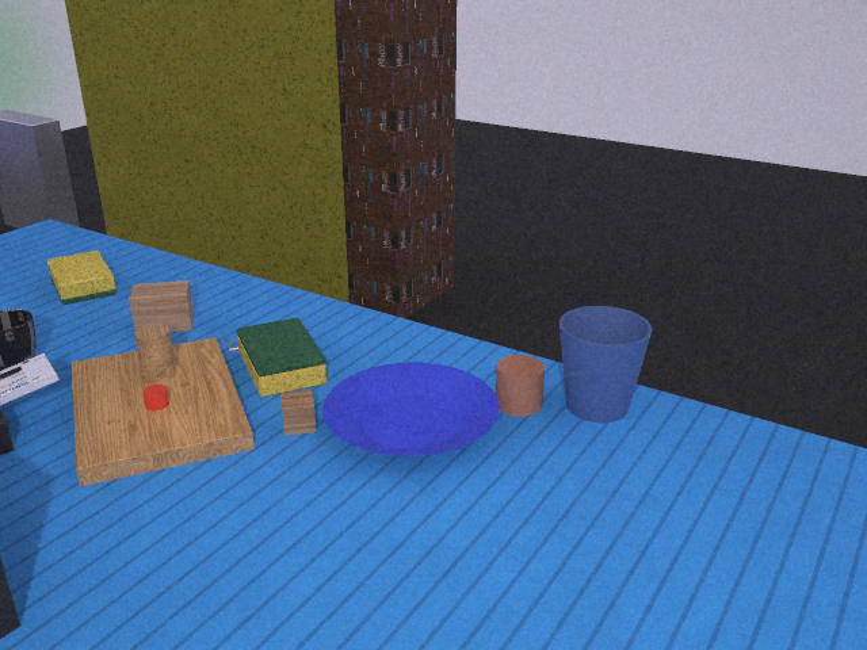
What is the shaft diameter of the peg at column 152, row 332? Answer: 32 millimetres
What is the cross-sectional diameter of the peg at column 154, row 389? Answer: 21 millimetres
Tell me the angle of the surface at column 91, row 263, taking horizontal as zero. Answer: 0 degrees
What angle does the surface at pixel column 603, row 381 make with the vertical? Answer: 8 degrees
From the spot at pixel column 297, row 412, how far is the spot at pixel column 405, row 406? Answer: 106 millimetres
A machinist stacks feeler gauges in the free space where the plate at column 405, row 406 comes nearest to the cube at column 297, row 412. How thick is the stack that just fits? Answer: 7 millimetres
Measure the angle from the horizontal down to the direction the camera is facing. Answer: 26 degrees
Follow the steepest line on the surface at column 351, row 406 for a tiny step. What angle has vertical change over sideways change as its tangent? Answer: 27 degrees
